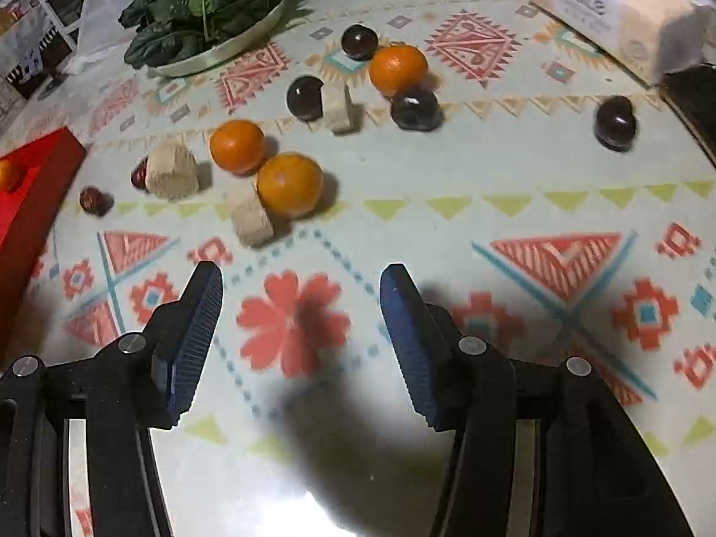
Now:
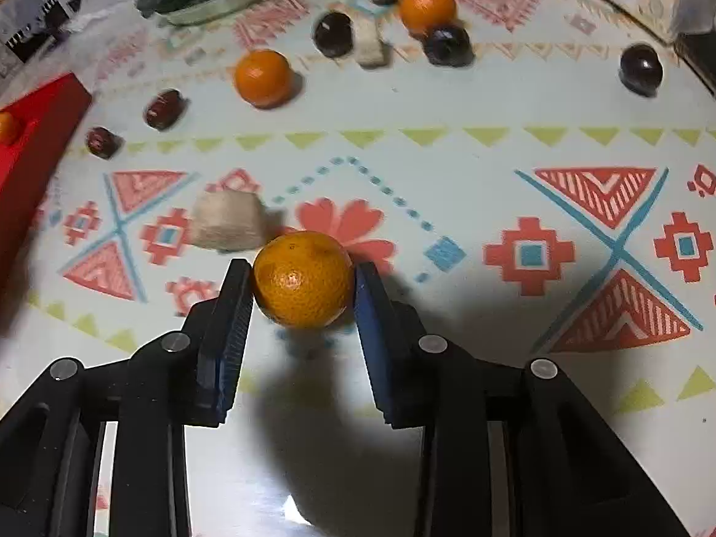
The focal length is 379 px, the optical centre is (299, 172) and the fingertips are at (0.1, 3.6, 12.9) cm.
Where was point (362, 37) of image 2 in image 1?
[331, 105]
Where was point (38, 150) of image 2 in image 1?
[37, 201]
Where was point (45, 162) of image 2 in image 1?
[44, 213]
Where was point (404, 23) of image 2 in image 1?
[374, 85]
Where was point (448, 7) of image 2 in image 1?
[417, 68]
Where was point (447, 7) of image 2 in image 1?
[417, 68]
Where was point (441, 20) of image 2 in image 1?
[410, 81]
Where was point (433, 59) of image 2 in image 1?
[401, 124]
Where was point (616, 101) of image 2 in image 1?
[586, 159]
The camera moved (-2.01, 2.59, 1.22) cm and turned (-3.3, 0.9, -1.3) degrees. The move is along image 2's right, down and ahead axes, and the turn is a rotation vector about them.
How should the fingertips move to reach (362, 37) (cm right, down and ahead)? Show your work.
Same point in image 1: (331, 105)
Lens distortion: too large to triangulate
Depth ~ 20.2 cm
Right of the camera ~ 3.6 cm
Down from the camera ~ -7.6 cm
Offset = (right, down, depth) - fingertips = (3.6, -7.6, 20.2) - (0.1, 3.6, 12.9) = (3.5, -11.2, 7.3) cm
Between the fingers? no
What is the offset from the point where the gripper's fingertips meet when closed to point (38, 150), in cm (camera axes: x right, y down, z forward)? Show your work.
Same point in image 1: (37, 201)
Lens distortion: too large to triangulate
Depth ~ 25.8 cm
Right of the camera ~ -21.5 cm
Down from the camera ~ -1.8 cm
Offset = (right, down, depth) - fingertips = (-21.5, -1.8, 25.8) - (0.1, 3.6, 12.9) = (-21.6, -5.4, 12.9) cm
Between the fingers? no
